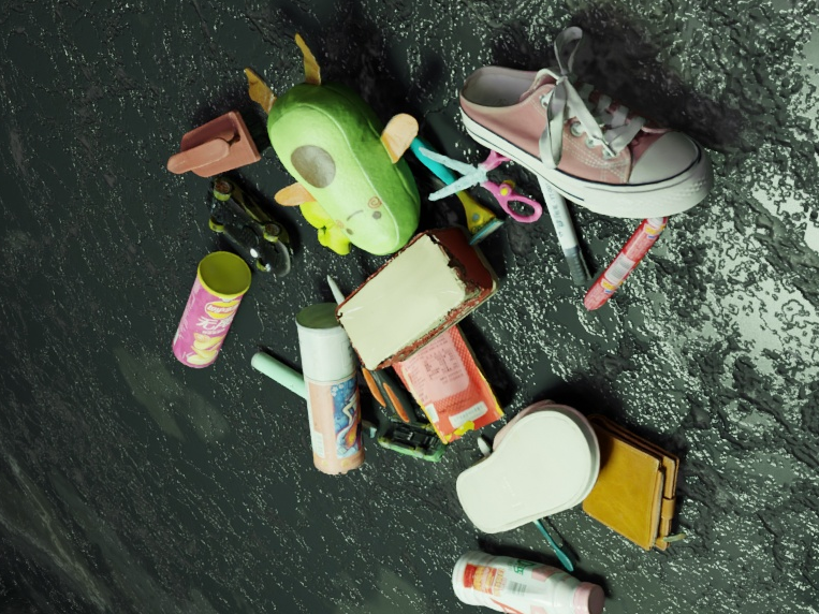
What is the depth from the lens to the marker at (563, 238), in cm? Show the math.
Opposite edges: (549, 182), (583, 286)
Actual span across the view ≈ 10.1 cm
Span in the image = √((583 - 549)² + (286 - 182)²) = 109 px
Focal length ≈ 980 px
Distance from the camera = focal length × actual span / span in the image = 980 × 10.1 / 109 = 90.8 cm
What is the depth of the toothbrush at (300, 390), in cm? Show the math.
Opposite edges: (252, 355), (371, 428)
Actual span across the view ≈ 19.0 cm
Span in the image = √((371 - 252)² + (428 - 355)²) = 140 px
Distance from the camera = focal length × actual span / span in the image = 980 × 19.0 / 140 = 133.0 cm
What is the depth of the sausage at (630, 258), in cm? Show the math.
Opposite edges: (660, 217), (587, 310)
Actual span across the view ≈ 10.5 cm
Span in the image = √((660 - 587)² + (310 - 217)²) = 118 px
Distance from the camera = focal length × actual span / span in the image = 980 × 10.5 / 118 = 87.2 cm
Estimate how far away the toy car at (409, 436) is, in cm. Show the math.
Opposite edges: (372, 429), (445, 451)
Actual span across the view ≈ 9.5 cm
Span in the image = √((445 - 372)² + (451 - 429)²) = 76 px
Distance from the camera = focal length × actual span / span in the image = 980 × 9.5 / 76 = 122.5 cm
